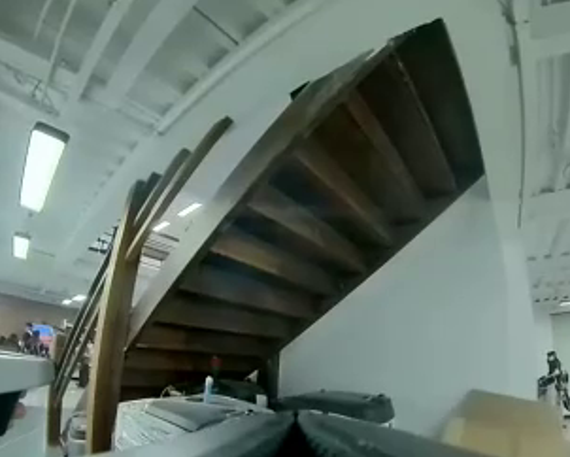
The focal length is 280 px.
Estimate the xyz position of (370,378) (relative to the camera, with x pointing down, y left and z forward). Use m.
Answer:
(1.007, -0.584, 1.697)

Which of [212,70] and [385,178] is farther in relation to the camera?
[385,178]

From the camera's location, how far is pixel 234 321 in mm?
1775

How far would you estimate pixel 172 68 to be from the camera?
130.6cm

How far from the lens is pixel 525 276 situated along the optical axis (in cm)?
187.8

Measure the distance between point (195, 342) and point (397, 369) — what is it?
1.357 meters

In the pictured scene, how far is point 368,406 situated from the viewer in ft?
4.186

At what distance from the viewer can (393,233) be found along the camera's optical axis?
183.1 cm

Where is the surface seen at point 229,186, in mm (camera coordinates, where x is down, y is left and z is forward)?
(-180, 233, 1194)

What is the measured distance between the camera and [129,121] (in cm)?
160.5

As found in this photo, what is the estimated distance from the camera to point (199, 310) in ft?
5.237

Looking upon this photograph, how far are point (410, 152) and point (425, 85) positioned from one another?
1.146 feet

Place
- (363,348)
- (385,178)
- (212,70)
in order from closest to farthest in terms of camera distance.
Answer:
(212,70)
(385,178)
(363,348)

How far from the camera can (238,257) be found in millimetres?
1349

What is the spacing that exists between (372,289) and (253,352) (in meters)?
1.045

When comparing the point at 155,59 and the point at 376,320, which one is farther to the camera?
the point at 376,320

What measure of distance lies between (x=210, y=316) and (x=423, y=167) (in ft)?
5.039

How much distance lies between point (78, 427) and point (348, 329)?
2018 millimetres

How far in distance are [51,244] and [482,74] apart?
470.8cm

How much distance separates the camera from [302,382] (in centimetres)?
199.1

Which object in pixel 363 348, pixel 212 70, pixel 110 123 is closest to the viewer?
pixel 212 70

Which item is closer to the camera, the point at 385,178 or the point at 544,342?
the point at 385,178

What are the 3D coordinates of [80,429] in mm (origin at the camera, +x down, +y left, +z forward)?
(1256, 1376, 1348)
